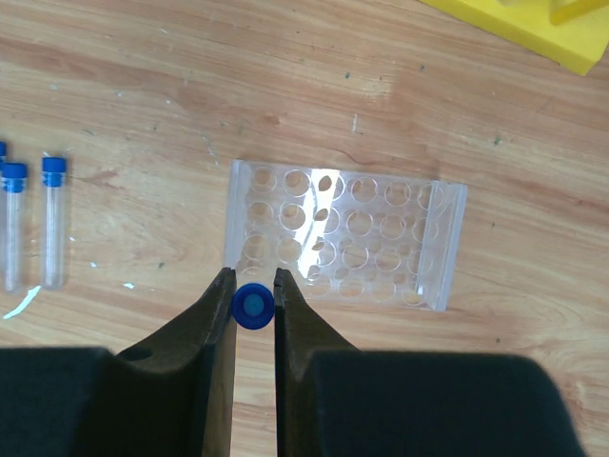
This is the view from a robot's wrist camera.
What's the straight distance from the surface at (x=362, y=48) over to the blue cap at (x=252, y=307)? Use cm.

18.9

farther from camera: the blue cap at (x=252, y=307) or the surface at (x=127, y=149)?

surface at (x=127, y=149)

Please verify whether the lens is less than 19 centimetres from the surface at (x=298, y=100).

Nope

Judging by depth only, is the surface at (x=519, y=411) nearer to the viewer than the surface at (x=170, y=157)?

Yep

For this image, determine the depth of the surface at (x=579, y=204). Use cm.

27.9

